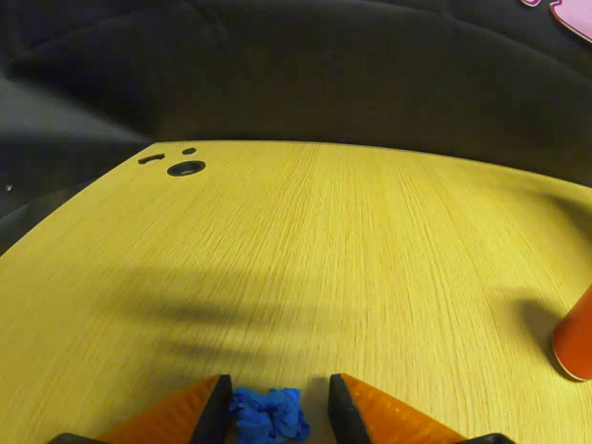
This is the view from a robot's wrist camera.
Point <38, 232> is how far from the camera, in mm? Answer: About 272mm from the camera.
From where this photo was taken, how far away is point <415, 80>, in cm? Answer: The depth is 33.7cm.
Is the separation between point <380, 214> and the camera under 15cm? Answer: no
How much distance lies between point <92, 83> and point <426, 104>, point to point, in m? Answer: It's about 0.494m.
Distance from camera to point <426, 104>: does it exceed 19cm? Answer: yes
